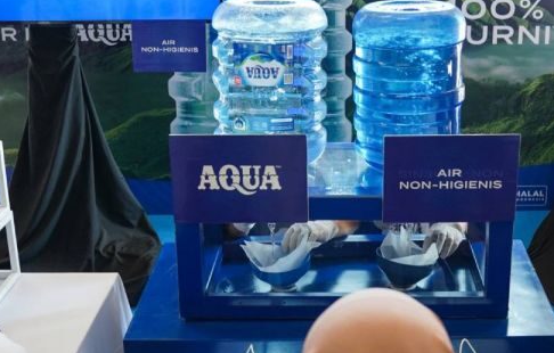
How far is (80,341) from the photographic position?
11.0 feet

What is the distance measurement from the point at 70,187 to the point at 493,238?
307 cm

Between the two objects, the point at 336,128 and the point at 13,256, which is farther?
the point at 336,128

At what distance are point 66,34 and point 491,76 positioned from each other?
2.75m

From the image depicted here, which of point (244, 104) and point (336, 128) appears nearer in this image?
point (244, 104)

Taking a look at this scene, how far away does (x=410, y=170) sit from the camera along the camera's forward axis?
266cm

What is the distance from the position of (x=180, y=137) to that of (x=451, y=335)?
1.00m

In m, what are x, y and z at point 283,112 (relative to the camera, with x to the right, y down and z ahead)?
(0.02, -0.23, 3.39)

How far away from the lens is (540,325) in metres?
2.91

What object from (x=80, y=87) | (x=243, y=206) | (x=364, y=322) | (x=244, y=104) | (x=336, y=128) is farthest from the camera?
(x=336, y=128)

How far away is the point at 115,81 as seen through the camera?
6.54 meters

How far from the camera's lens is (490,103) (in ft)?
20.5

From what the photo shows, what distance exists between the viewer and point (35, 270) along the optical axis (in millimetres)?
5386

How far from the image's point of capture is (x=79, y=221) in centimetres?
538

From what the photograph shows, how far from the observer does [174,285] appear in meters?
3.29

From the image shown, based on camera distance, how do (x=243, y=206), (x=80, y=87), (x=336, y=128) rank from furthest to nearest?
(x=336, y=128)
(x=80, y=87)
(x=243, y=206)

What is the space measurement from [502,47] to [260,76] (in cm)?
355

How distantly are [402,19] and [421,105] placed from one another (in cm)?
35

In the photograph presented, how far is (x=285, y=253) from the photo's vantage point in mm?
3033

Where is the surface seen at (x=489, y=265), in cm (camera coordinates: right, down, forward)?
(64, 27, 287)

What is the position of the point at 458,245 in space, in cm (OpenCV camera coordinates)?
(60, 23, 316)

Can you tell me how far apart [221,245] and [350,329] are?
181 cm

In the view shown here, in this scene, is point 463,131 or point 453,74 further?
point 463,131
